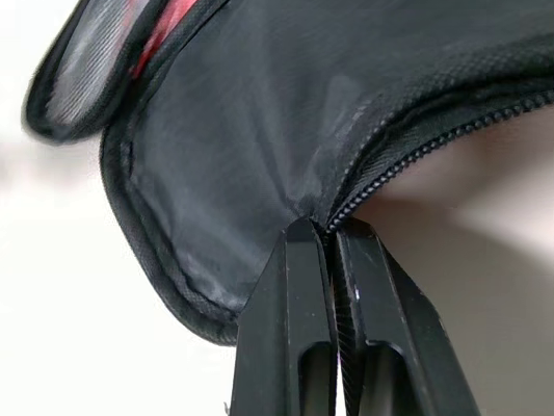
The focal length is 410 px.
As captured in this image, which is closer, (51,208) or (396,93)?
(396,93)

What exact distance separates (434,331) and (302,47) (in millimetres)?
92

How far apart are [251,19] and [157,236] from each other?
8.5cm

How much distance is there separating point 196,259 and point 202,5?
0.343 feet

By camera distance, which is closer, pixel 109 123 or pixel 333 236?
pixel 333 236

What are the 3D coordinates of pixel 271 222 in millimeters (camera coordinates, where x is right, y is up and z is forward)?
(-1, -4, 111)

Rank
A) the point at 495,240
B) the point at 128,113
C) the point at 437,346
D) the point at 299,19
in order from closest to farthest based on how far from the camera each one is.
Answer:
the point at 437,346, the point at 495,240, the point at 299,19, the point at 128,113

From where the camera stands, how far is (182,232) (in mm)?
139

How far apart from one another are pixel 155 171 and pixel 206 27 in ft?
0.205

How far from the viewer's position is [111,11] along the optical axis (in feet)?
0.642

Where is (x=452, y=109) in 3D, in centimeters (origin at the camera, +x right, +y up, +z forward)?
(3.1, 1.8, 7.2)

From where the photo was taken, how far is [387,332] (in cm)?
6.2

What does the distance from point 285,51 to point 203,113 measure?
4.2cm

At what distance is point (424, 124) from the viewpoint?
0.074 metres

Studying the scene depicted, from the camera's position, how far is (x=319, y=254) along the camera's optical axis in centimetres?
7.5

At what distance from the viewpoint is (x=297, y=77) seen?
121mm

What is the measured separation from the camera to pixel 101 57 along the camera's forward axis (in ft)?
0.633

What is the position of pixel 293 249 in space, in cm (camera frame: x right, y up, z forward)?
(0.3, -0.7, 7.6)

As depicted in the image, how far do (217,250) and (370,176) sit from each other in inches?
2.44

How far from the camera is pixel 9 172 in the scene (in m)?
0.258

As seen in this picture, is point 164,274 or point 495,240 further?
point 164,274

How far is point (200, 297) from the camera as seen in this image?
121mm

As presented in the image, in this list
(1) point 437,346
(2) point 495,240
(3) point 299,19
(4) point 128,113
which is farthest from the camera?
(4) point 128,113
